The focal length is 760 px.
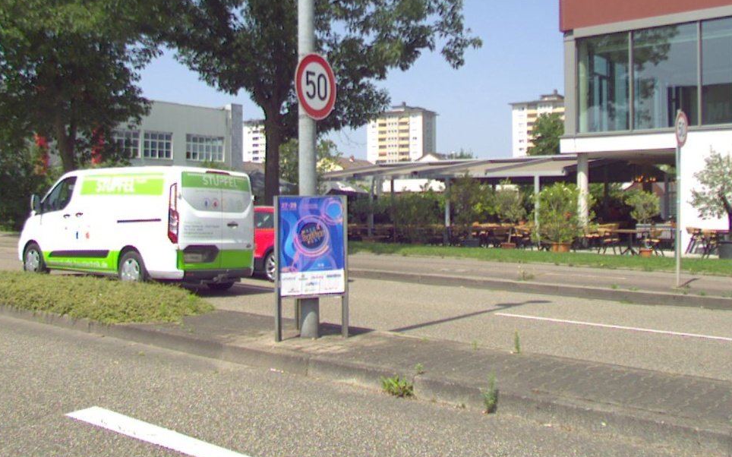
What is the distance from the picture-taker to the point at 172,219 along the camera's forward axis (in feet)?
35.3

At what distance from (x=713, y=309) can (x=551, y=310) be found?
9.51 feet

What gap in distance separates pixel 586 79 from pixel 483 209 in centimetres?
614

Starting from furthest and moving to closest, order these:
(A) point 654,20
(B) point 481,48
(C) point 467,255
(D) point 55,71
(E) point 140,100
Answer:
1. (E) point 140,100
2. (D) point 55,71
3. (A) point 654,20
4. (B) point 481,48
5. (C) point 467,255

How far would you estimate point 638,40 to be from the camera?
24864 millimetres

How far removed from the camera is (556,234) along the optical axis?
22.1 m

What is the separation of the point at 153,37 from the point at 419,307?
605 inches

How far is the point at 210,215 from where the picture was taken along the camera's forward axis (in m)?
10.3

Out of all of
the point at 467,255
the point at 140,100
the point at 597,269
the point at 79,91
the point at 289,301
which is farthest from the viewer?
the point at 140,100

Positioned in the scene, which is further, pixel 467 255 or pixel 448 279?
pixel 467 255

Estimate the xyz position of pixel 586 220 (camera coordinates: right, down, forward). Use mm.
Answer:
(6231, -252, 21985)

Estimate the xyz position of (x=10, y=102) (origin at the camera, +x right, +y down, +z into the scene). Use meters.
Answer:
(-15.08, -5.16, 30.98)

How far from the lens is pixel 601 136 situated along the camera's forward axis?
25.0m

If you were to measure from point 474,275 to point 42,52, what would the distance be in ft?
57.6

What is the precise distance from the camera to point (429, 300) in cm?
1240

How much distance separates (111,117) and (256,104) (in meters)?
11.5

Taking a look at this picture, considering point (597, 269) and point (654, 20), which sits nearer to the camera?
point (597, 269)

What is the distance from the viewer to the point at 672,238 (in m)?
23.9

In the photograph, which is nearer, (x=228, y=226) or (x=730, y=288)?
(x=228, y=226)

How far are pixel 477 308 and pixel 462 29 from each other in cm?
1284

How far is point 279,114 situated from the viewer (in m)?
24.6

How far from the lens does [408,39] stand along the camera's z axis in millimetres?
21336

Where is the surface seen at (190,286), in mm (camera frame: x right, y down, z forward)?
(-2453, 781, 10471)
